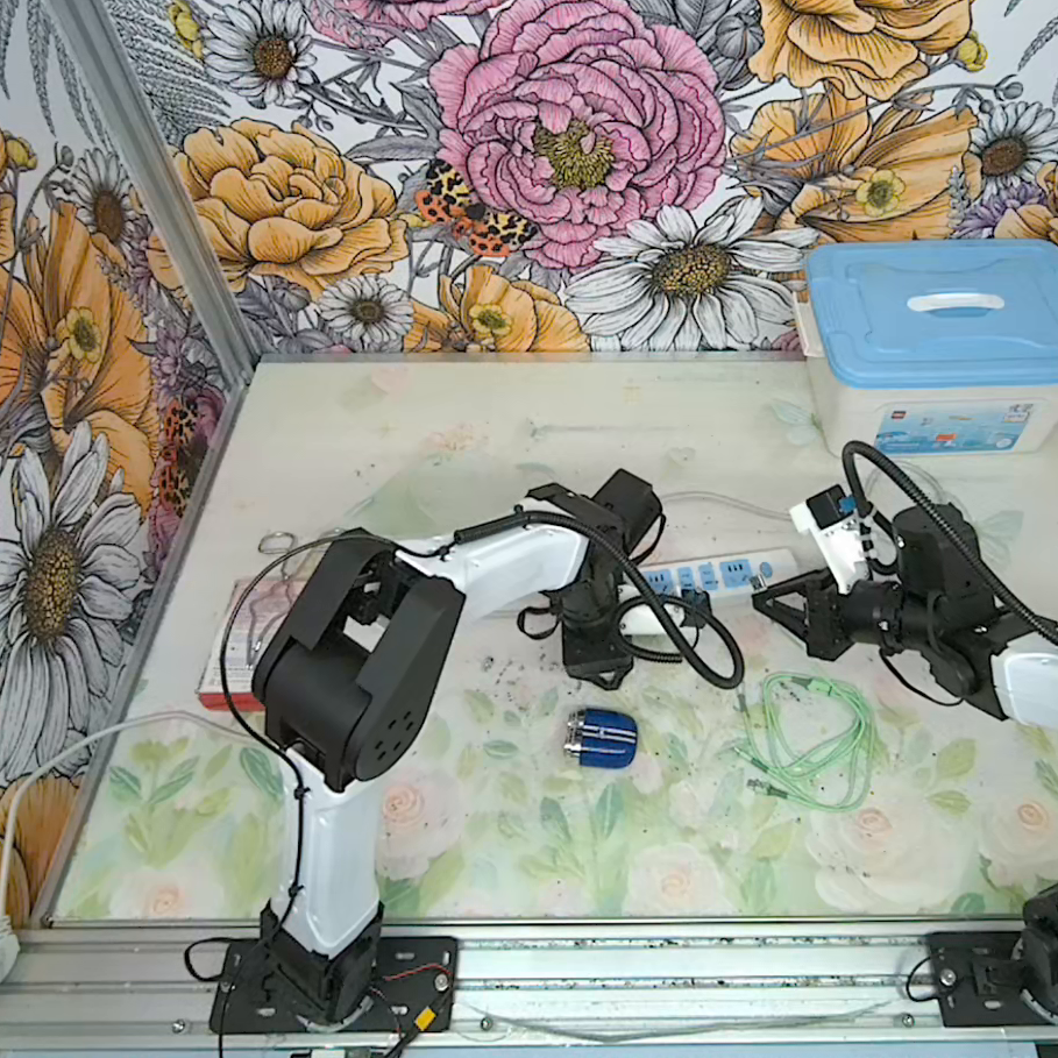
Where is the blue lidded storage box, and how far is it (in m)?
(911, 347), 1.016 m
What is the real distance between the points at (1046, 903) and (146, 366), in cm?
105.3
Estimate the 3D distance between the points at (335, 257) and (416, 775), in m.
0.66
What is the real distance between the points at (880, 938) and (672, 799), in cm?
21.9
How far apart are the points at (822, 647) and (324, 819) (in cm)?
42.8
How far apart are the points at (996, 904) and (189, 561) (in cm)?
93.1
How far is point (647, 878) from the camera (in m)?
0.81
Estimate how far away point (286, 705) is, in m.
0.53
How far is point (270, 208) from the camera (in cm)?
109.4
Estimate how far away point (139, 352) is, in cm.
102.1
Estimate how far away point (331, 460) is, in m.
1.13
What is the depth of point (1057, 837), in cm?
83.8
